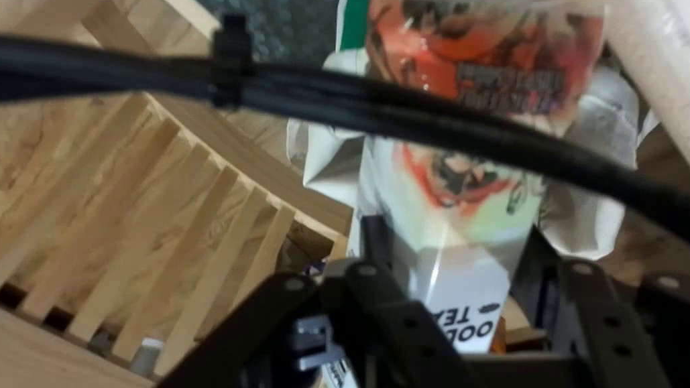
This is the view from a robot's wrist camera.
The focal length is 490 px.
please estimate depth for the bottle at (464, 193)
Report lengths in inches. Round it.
Close to 5 in.
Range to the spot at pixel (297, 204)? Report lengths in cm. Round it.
About 75 cm.
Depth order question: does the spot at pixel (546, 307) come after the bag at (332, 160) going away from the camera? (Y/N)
N
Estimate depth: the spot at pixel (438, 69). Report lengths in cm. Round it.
I'd estimate 12 cm.
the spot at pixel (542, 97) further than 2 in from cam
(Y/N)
Y
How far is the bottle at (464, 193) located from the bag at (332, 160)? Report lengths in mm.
That's roughly 309 mm.
